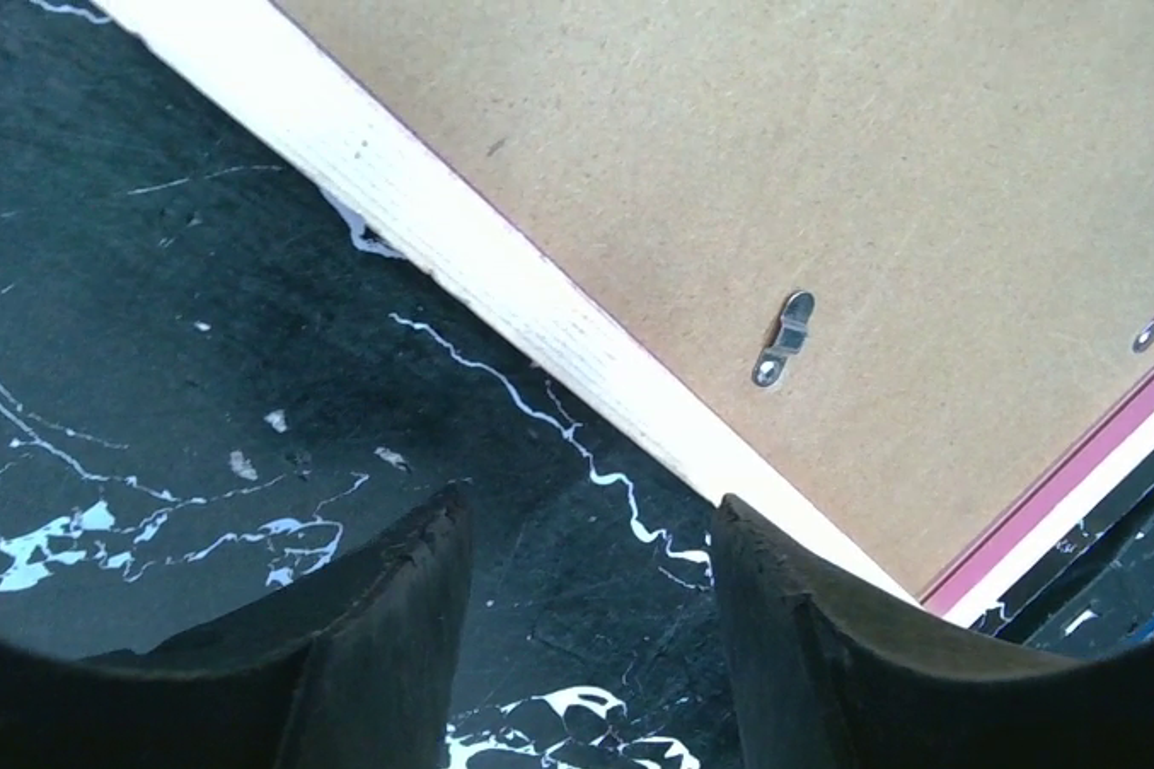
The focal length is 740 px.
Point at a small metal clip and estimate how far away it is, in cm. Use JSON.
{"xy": [791, 333], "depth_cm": 16.2}
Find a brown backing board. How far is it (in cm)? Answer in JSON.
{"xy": [982, 166], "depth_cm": 16.2}
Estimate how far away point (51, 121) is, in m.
0.109
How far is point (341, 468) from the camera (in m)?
0.152
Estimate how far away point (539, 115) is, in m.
0.124
